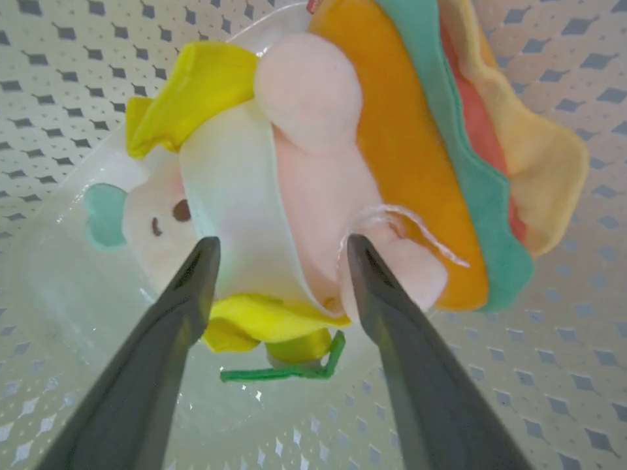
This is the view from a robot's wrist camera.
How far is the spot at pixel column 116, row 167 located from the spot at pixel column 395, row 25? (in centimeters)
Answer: It's about 15 cm.
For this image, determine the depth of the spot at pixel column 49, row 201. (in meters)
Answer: 0.16 m, roughly.
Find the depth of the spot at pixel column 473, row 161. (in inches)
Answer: About 4 in from the camera.
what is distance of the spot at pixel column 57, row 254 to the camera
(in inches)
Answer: Depth: 7 in.
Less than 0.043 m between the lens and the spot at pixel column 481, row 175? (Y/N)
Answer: N.
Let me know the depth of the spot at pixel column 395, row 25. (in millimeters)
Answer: It's about 101 mm away.
